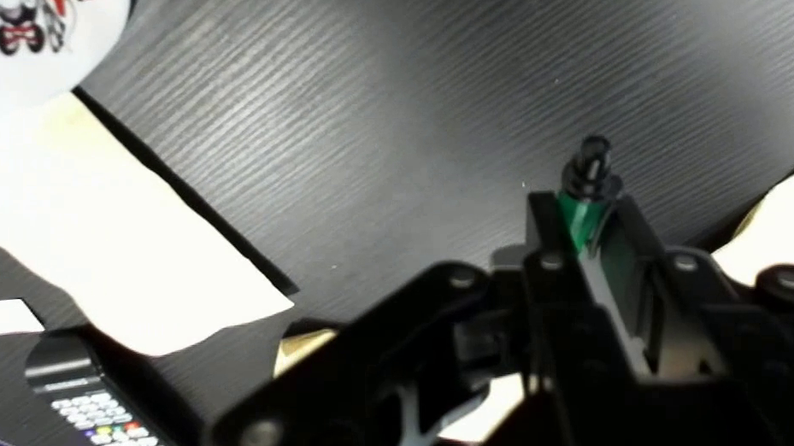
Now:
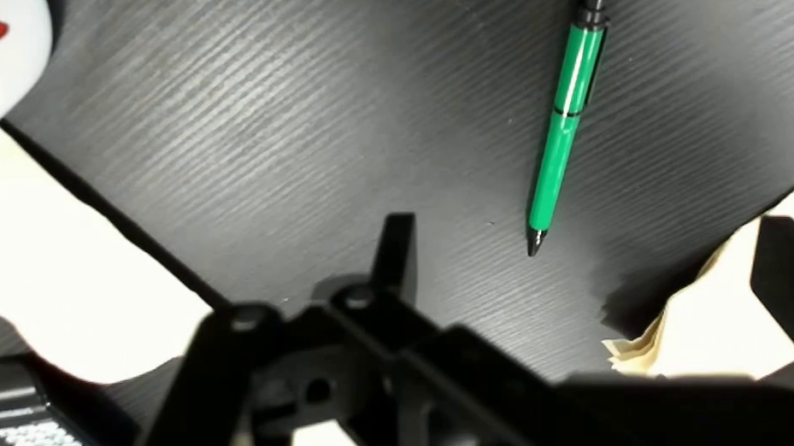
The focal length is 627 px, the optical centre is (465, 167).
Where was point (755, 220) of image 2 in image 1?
[788, 179]
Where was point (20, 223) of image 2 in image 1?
[86, 191]
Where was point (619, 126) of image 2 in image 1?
[661, 84]
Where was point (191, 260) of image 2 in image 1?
[246, 227]
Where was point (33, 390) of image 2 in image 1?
[88, 361]
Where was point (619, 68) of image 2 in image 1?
[662, 26]
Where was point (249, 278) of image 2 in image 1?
[299, 244]
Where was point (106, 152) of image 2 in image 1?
[171, 118]
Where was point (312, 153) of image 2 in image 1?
[367, 116]
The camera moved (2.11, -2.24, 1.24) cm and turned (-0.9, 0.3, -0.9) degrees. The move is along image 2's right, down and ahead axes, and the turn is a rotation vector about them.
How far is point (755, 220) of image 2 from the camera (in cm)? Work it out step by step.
Match in image 1: (788, 179)
Lens distortion: small
With the camera's turn undone = (788, 179) rotated by (0.9, -0.3, 0.9) degrees = (784, 174)
Shift in y = 174 - 220 = -46 px
Pixels from centre = 174 - 167 = 7 px
Depth = (focal length * move down - pixels from centre * move ahead) / shift = (627 * (-2.24) - 7 * 1.24) / (-46) = (-1404.48 - 8.68) / (-46) = -1413.16 / (-46) = 30.7 cm
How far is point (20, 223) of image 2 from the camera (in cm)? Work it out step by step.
Match in image 1: (86, 191)
Lens distortion: small
With the camera's turn undone = (86, 191) rotated by (0.9, -0.3, 0.9) degrees = (81, 175)
Shift in x = 81 - 20 = 61 px
Pixels from centre = 81 - 465 = -384 px
Depth = (focal length * move right - pixels from centre * move ahead) / shift = (627 * 2.11 - (-384) * 1.24) / 61 = (1322.97 - (-476.16)) / 61 = 1799.13 / 61 = 29.5 cm
